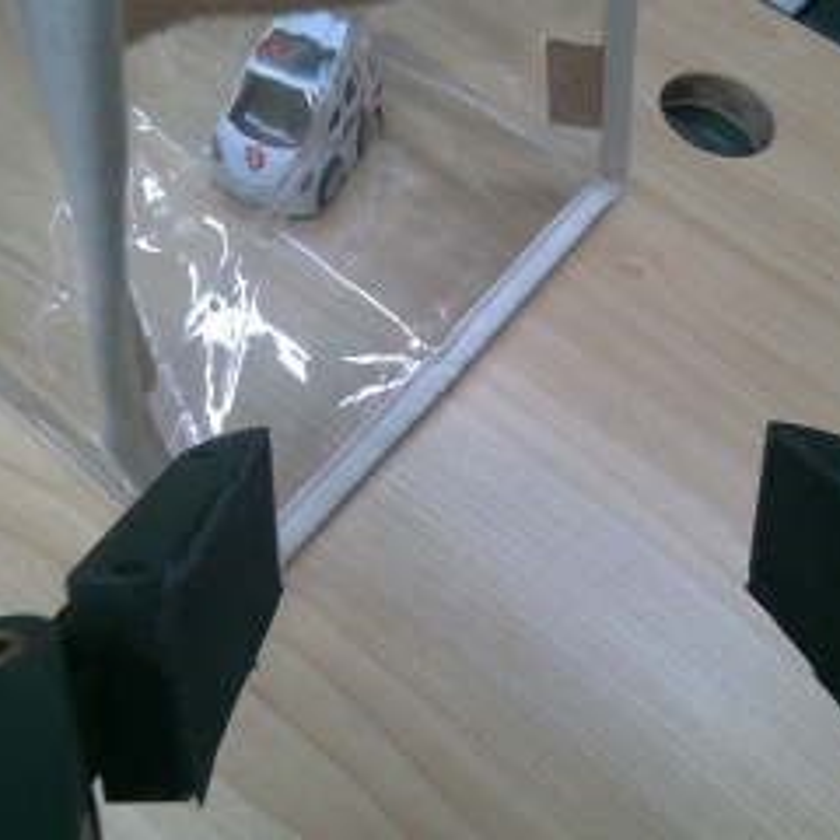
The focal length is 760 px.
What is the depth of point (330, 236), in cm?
25.5
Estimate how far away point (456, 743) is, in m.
0.19
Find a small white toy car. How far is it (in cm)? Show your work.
Position in the image: (313, 61)
Endpoints: (240, 82), (367, 142)
Span in the image = sqrt((367 - 240)^2 + (142 - 82)^2) = 140 px
Actual span ≈ 4.7 cm
Depth = focal length * actual span / span in the image = 760 * 4.7 / 140 = 25.5 cm
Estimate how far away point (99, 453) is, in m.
0.21
